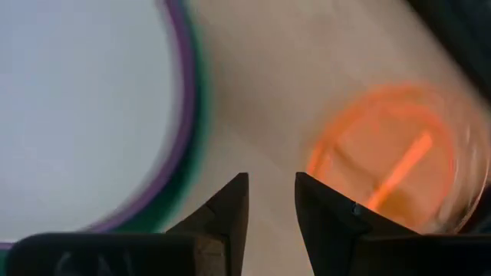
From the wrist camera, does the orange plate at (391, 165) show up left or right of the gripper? right
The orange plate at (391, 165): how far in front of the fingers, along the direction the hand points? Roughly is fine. 4 in
